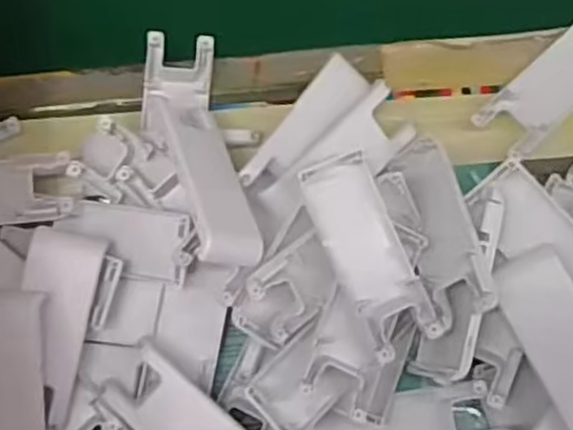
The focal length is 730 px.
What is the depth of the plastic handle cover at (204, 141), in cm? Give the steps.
Opposite edges: (163, 34), (221, 268)
True span ≈ 13.2 cm
Span in pixels = √((221 − 163)² + (268 − 34)²) = 241 px
Distance = focal length × true span ÷ span in pixels = 730 × 13.2 ÷ 241 = 40.0 cm
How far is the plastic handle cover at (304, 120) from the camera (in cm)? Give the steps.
Opposite edges: (348, 61), (247, 188)
True span ≈ 9.3 cm
Span in pixels = √((348 − 247)² + (188 − 61)²) = 162 px
Distance = focal length × true span ÷ span in pixels = 730 × 9.3 ÷ 162 = 41.9 cm
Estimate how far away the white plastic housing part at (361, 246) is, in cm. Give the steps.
Opposite edges: (305, 170), (391, 358)
True span ≈ 10.7 cm
Span in pixels = √((391 − 305)² + (358 − 170)²) = 207 px
Distance = focal length × true span ÷ span in pixels = 730 × 10.7 ÷ 207 = 37.7 cm
